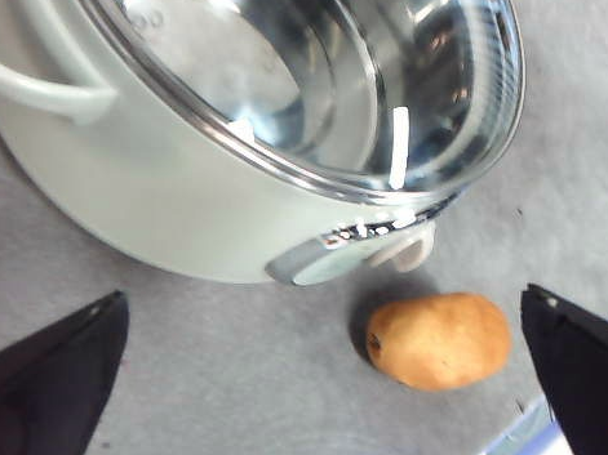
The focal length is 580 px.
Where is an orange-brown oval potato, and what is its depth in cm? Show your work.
Position in the image: (447, 342)
Edges: (431, 297), (446, 388)
Apparent size = √((446 − 431)² + (388 − 297)²) = 92 px
Physical size ≈ 5.4 cm
Distance from the camera = focal length × physical size / apparent size = 580 × 5.4 / 92 = 34.0 cm
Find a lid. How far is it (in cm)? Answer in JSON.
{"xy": [360, 79], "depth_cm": 37.8}
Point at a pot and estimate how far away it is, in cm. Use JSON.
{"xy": [254, 75], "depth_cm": 38.3}
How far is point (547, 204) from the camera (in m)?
0.535
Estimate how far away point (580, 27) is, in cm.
72.0
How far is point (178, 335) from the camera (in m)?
0.300
